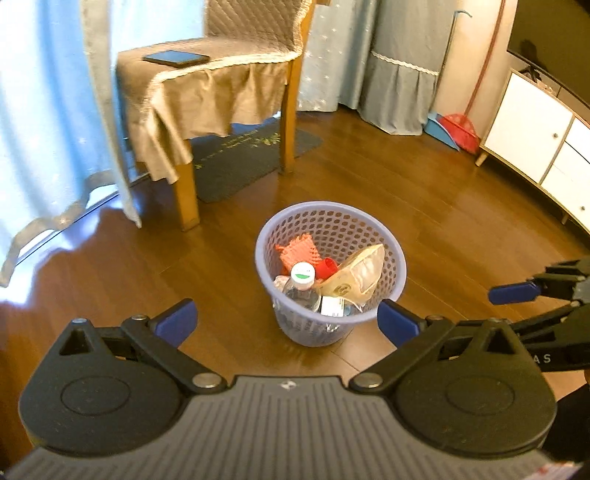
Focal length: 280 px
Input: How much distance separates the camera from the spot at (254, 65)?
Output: 0.496 m
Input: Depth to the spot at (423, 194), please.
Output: 0.928 m
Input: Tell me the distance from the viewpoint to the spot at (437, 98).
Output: 1.295 m
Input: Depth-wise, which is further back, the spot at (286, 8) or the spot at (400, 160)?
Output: The spot at (400, 160)
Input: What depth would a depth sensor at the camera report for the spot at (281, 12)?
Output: 0.536 m
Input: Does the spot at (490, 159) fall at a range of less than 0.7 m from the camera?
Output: No
